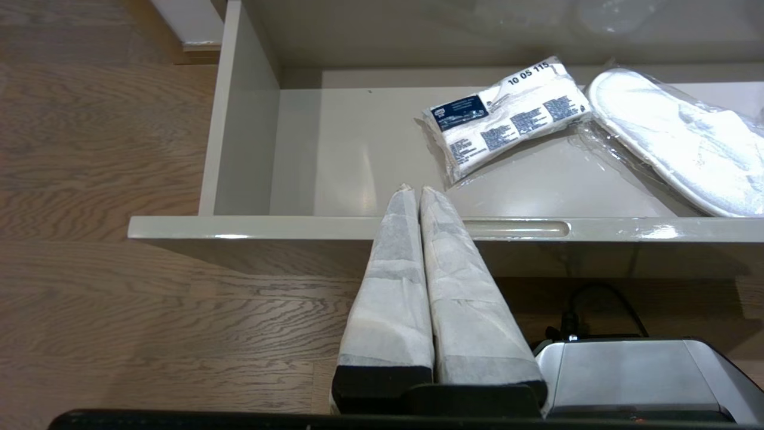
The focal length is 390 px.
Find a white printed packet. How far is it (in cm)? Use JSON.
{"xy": [532, 103], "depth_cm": 50.2}
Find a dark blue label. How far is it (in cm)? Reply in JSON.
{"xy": [462, 111], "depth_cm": 52.2}
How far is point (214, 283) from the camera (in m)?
0.90
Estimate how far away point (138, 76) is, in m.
1.08
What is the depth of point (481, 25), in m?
0.49
